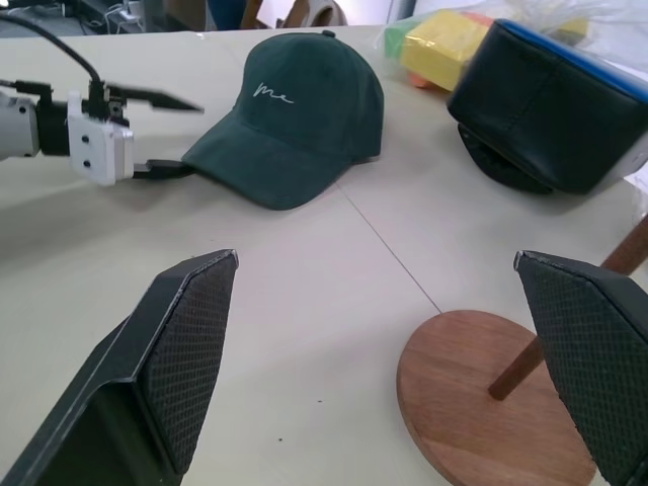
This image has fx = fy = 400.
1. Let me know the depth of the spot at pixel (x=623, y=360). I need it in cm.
roughly 6.6 cm
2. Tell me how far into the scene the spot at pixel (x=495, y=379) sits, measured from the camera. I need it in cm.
roughly 29.3 cm
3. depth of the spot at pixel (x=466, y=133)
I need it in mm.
roughly 523 mm
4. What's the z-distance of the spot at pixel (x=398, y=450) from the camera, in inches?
roughly 10.1 in
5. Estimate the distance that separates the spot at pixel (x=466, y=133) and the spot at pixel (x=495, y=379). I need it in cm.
roughly 34.1 cm
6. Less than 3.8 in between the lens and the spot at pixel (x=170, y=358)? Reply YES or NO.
YES
